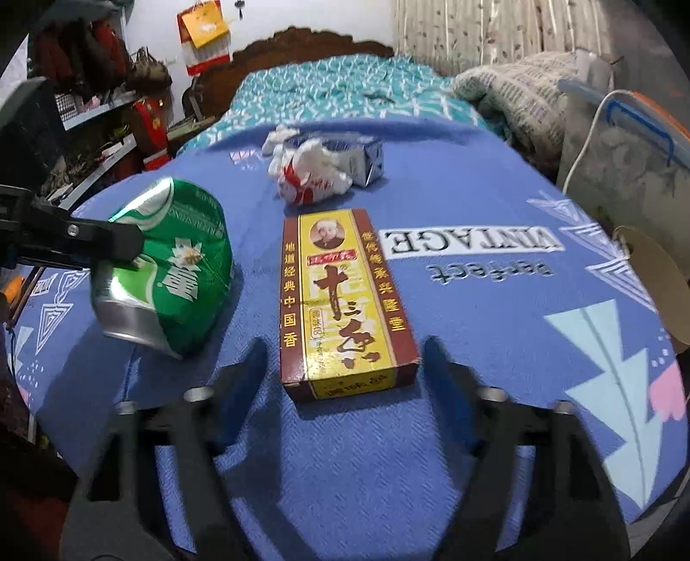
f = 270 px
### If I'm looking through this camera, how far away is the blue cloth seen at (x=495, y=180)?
11.2 inches

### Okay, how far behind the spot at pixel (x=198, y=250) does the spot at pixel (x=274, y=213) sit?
4.1 inches

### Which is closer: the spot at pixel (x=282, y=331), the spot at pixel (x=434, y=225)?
the spot at pixel (x=282, y=331)

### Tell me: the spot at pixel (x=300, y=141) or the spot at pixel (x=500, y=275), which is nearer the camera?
the spot at pixel (x=500, y=275)

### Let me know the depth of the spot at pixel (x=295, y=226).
6.8 inches

